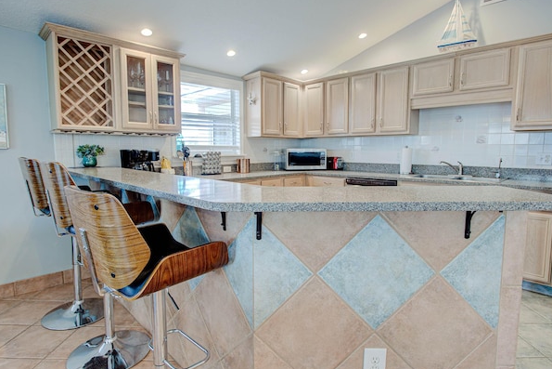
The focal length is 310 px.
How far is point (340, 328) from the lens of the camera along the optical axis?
129cm

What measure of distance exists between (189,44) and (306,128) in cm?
206

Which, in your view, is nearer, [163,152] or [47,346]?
[47,346]

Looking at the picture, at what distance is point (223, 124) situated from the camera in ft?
13.7

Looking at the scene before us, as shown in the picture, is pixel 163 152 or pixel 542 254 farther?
pixel 163 152

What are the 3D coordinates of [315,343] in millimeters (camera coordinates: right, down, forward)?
(164, 651, 1292)

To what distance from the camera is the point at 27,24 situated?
2.57m

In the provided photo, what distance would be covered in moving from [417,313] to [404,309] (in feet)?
0.18

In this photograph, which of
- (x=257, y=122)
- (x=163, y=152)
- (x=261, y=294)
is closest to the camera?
(x=261, y=294)

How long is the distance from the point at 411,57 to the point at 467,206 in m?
3.40

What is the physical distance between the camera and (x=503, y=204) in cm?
108

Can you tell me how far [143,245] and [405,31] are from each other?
408 centimetres

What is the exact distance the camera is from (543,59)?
2798mm

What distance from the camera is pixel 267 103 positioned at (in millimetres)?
4173

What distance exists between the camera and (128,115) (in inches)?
117

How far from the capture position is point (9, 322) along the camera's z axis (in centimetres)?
236

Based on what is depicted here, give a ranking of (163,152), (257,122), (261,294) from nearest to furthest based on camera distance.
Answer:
(261,294)
(163,152)
(257,122)

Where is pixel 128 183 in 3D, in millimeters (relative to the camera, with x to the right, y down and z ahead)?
(-758, -6, 1611)

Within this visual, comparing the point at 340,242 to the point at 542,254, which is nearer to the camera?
the point at 340,242

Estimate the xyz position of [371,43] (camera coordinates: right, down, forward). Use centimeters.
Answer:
(127, -187, 410)

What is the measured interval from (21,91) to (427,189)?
10.6ft

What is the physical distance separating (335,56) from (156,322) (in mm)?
3889

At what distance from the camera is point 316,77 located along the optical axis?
4.76 m
